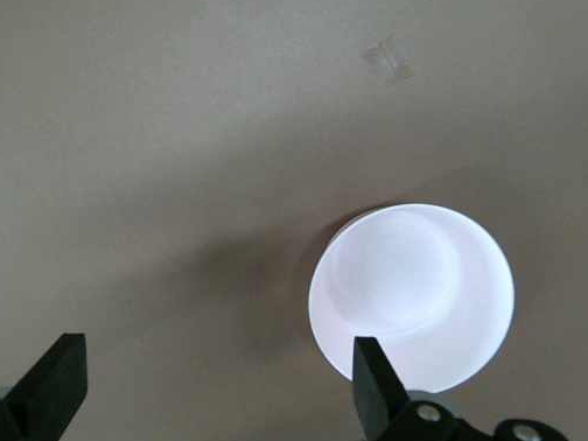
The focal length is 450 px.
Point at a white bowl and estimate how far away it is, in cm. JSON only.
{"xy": [413, 277], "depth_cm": 30.5}
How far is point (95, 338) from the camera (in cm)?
31.6
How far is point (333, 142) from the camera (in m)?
0.295
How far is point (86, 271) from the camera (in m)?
0.310
